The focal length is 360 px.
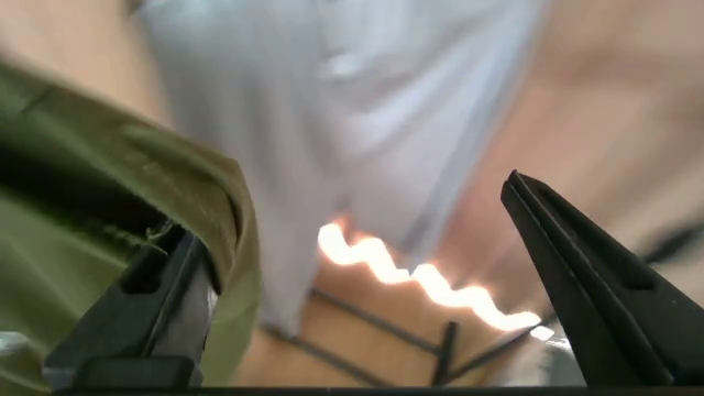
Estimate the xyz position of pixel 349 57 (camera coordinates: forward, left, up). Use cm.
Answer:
(34.6, 0.2, 13.9)

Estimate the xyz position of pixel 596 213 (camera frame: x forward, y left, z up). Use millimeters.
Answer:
(754, -520, -27)

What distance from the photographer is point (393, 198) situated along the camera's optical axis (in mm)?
623

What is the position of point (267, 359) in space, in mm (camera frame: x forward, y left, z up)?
(956, 224, -424)

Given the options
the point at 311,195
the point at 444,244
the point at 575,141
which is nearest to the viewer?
the point at 311,195

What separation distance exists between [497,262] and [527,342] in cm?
30.3

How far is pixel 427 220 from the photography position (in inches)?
28.38

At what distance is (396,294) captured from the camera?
111.7cm

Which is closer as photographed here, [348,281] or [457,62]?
[457,62]

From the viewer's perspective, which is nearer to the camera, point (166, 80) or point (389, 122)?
point (166, 80)

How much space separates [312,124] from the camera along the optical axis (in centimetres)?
39.5

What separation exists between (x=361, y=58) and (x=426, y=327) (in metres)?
0.914

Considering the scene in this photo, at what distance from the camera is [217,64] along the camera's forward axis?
0.293m

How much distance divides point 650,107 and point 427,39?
1.502ft

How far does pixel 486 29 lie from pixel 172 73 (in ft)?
1.122

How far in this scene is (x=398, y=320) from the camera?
3.518ft

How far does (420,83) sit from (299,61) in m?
0.174

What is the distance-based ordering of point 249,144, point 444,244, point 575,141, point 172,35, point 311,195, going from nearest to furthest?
point 172,35 < point 249,144 < point 311,195 < point 575,141 < point 444,244

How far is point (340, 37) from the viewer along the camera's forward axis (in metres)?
0.324

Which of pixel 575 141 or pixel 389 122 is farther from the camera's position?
pixel 575 141

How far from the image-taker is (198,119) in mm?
332

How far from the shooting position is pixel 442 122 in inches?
20.57

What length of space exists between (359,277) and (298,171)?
74.7cm
